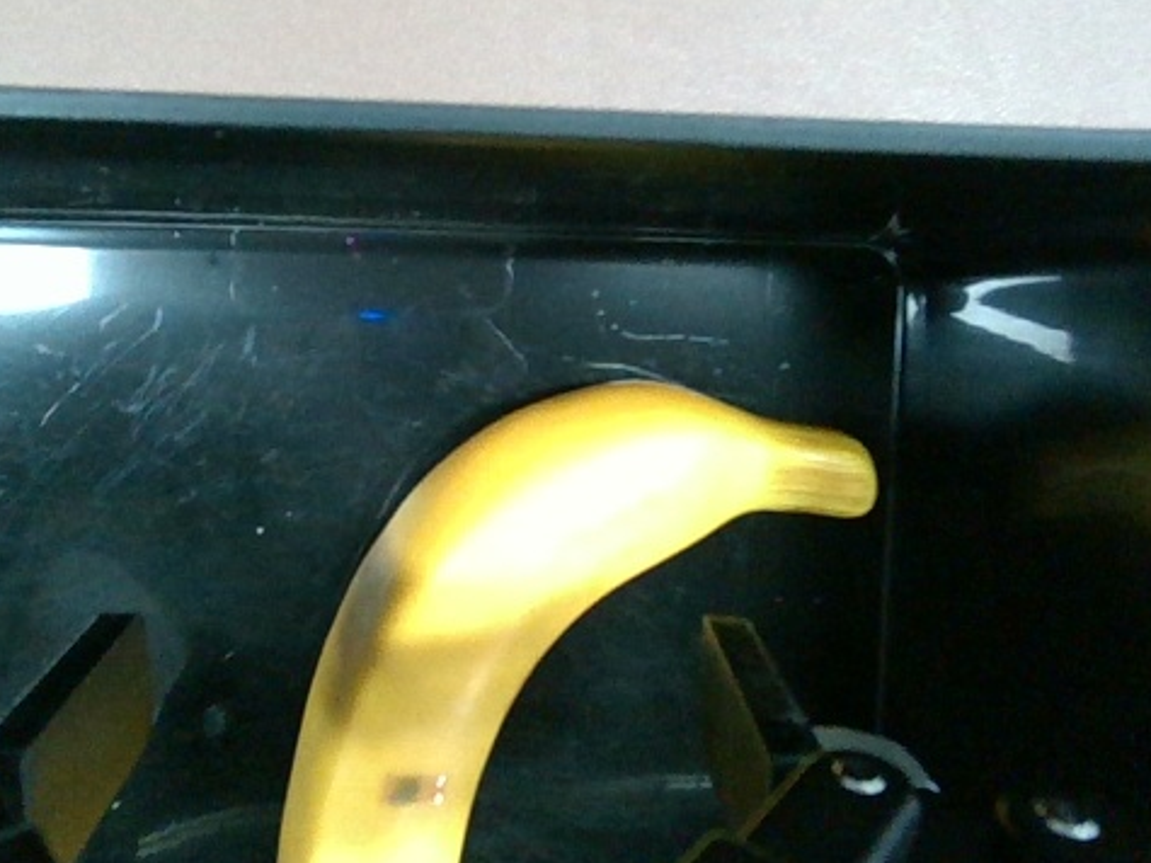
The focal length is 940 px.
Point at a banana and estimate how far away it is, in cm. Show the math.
Position in the image: (590, 486)
Endpoints: (283, 821), (738, 410)
Size in pixels = sqrt((738 - 283)**2 + (821 - 410)**2) = 613 px
Actual size ~ 12.1 cm
Depth = focal length * actual size / size in pixels = 940 * 12.1 / 613 = 18.6 cm
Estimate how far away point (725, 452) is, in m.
0.179
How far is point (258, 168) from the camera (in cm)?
13.6
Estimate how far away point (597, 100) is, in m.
0.205
